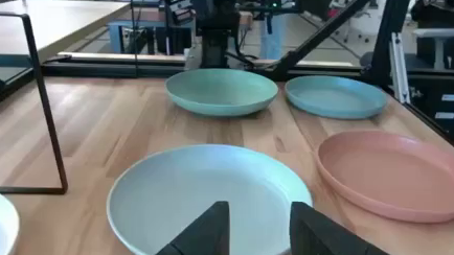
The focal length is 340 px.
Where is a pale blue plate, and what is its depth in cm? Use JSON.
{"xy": [334, 97], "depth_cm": 66.0}
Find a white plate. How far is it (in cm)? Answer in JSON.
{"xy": [169, 187], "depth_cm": 38.5}
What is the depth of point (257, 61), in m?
0.79
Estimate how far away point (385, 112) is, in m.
0.62
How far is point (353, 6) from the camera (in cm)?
67.0
